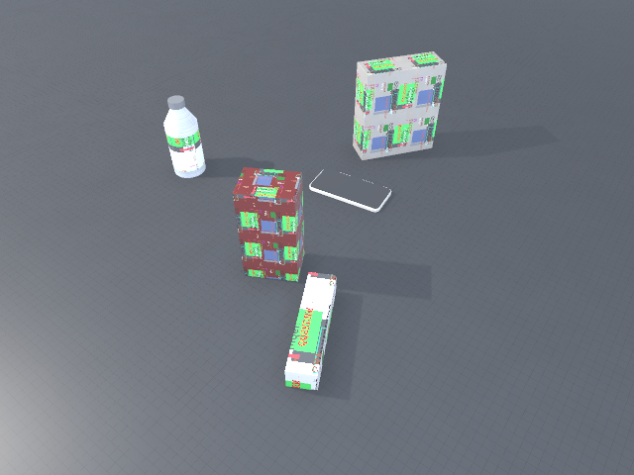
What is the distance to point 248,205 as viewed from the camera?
742 mm

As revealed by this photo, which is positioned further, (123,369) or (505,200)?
(505,200)

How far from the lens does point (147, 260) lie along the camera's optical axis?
34.48 inches

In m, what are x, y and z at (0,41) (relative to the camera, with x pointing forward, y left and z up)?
(1.512, 0.917, 0.570)

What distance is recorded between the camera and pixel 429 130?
1077mm

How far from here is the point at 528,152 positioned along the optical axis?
1100 mm

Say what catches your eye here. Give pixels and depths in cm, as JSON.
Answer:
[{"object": "bottle", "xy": [183, 140], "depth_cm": 97.9}, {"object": "box", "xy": [397, 104], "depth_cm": 101.1}]

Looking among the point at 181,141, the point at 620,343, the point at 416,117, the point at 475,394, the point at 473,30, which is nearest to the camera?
the point at 475,394

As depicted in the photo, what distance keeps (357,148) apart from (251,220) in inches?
16.22

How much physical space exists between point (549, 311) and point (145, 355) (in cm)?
60.4

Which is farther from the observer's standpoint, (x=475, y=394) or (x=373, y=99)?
(x=373, y=99)

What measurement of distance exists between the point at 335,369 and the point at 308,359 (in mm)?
54

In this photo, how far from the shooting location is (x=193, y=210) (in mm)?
969

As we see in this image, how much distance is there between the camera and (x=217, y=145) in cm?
112.1

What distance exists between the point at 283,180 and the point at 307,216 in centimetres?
21.1

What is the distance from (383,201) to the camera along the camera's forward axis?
3.195 feet

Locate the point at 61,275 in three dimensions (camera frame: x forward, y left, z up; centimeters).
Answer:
(85.2, 41.7, -6.2)

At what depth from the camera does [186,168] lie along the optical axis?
1024 millimetres
